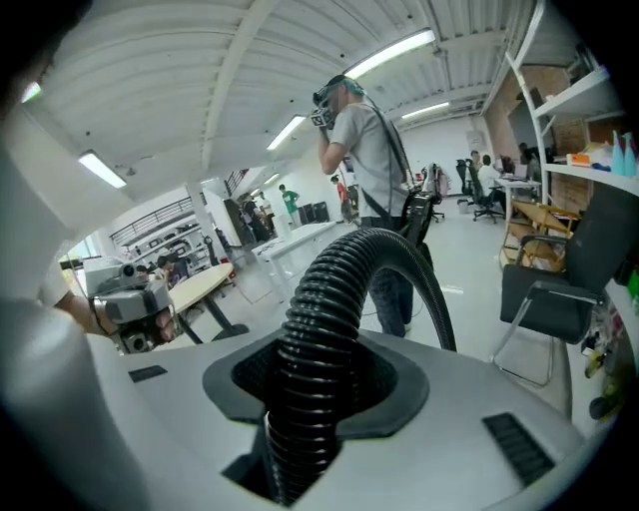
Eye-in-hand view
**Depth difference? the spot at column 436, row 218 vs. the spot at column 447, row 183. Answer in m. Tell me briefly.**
Roughly 0.39 metres farther from the camera.

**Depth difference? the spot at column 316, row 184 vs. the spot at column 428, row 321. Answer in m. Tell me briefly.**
Roughly 4.20 metres farther from the camera.

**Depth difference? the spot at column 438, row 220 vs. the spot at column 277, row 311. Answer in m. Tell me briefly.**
Roughly 1.02 metres farther from the camera.

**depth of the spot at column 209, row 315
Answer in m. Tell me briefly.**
2.07 metres, roughly.

